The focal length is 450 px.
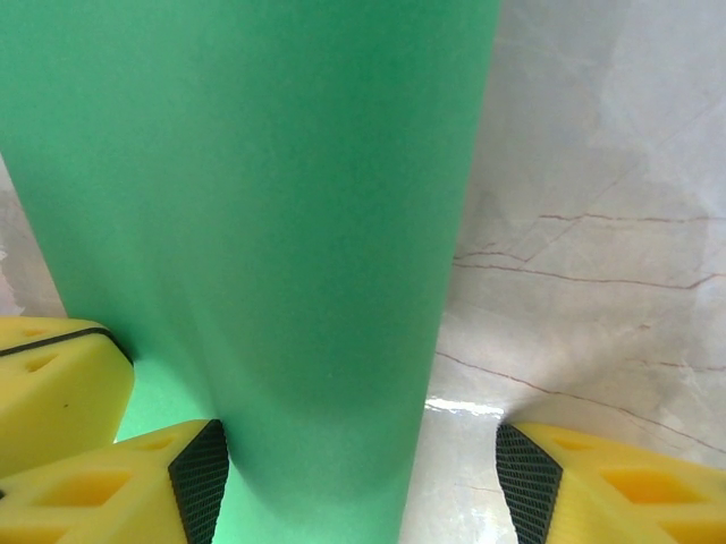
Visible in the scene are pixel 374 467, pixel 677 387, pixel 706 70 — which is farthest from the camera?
pixel 374 467

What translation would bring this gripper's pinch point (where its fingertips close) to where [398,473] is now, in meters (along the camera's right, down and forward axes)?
(0.008, 0.011, 0.009)

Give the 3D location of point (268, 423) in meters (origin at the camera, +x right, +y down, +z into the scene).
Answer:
(-0.019, 0.032, 0.094)

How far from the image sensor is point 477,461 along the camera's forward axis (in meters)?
0.097

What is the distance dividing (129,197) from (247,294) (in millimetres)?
27

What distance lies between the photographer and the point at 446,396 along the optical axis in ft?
0.291

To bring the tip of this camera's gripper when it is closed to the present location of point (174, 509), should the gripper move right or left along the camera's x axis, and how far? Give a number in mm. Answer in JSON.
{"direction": "left", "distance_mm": 30}

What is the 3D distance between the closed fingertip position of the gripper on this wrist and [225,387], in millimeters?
32

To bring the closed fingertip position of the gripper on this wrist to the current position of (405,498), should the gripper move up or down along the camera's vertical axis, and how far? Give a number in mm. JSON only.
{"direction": "down", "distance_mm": 21}

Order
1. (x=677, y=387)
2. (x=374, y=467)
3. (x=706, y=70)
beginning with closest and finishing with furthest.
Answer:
(x=706, y=70)
(x=677, y=387)
(x=374, y=467)

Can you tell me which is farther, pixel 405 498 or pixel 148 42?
pixel 405 498

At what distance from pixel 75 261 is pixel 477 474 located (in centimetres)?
9.8

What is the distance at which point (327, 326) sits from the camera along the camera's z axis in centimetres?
7.8

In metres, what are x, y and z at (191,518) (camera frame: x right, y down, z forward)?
(-0.029, 0.042, 0.076)

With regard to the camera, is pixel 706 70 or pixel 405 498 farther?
pixel 405 498

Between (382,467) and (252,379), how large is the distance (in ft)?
0.117

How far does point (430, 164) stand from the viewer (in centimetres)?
6.2

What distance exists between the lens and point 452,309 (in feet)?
0.255

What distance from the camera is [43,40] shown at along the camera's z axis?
0.067m

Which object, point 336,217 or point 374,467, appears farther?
point 374,467

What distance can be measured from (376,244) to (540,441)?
0.045 meters

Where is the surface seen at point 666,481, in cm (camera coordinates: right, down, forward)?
(4.6, 3.1, 6.6)

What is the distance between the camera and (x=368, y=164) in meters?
0.062

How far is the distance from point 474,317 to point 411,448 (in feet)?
0.126

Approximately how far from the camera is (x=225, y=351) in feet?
0.292

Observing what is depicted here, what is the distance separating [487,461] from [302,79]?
0.275 ft

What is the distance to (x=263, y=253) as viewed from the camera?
0.244ft
